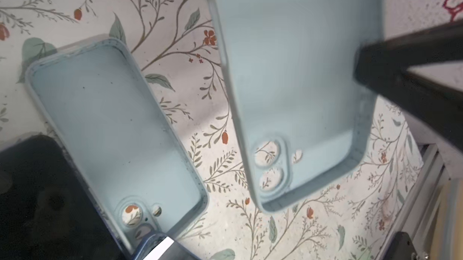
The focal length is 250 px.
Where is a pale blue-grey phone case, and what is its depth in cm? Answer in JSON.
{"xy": [89, 88], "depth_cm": 18.3}
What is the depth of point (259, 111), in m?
0.10
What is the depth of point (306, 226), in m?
0.27
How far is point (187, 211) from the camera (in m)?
0.20
